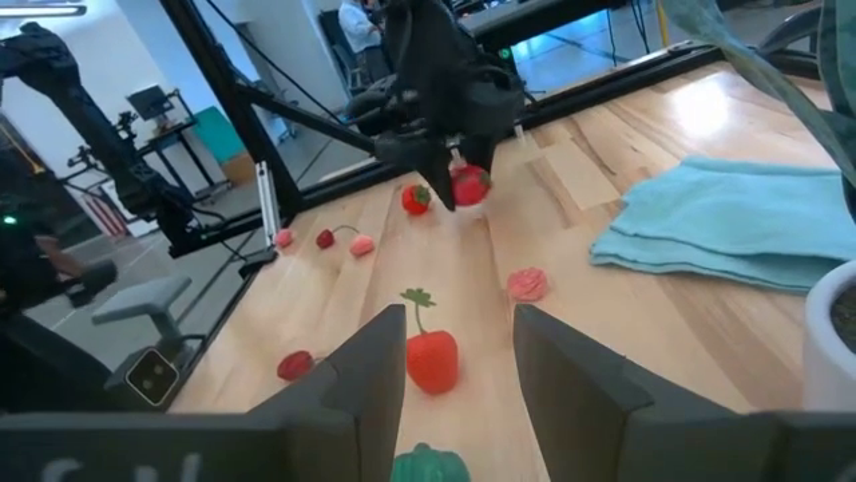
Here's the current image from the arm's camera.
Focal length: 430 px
Which half of the photo could you skip when looking for the potted plant at (831, 301), right or left? Left.
Between saying the white pot at (827, 355) is on the photo's right and saying it is on the photo's left, which is accurate, the second or the first? The first.
Pushed sideways the short way to the frame's border, which border does the potted plant at (831, 301) hit, left or right? Right.
Suppose the light blue cloth at (741, 221) moved straight down the image without any sideways drift. Would it end up in the left half of the frame? No.
